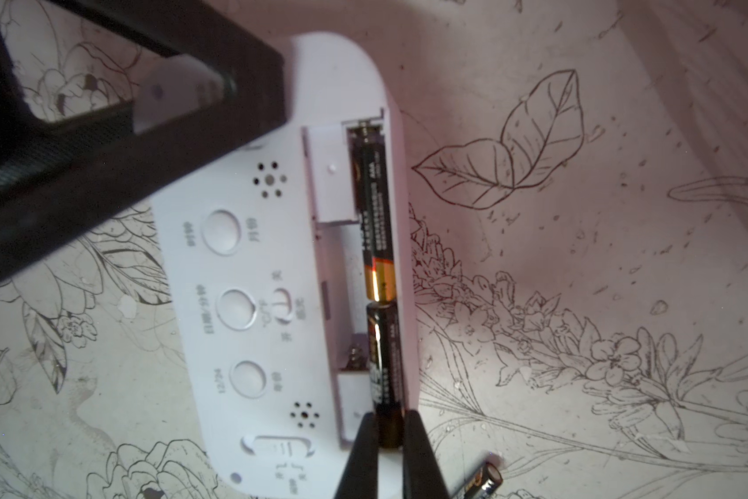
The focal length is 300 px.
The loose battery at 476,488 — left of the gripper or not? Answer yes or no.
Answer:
No.
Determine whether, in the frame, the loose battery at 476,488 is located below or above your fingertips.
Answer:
Below.
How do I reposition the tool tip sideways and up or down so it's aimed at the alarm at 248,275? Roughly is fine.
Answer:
4 cm left; 4 cm up.
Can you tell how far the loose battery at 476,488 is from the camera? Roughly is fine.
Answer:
Approximately 14 cm.
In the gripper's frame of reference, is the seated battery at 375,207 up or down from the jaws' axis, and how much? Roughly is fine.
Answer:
6 cm up.
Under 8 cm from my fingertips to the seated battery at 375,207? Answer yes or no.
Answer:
Yes.
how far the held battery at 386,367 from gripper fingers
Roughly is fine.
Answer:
Approximately 2 cm.
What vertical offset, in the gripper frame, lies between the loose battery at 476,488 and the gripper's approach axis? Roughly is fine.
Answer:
6 cm down.
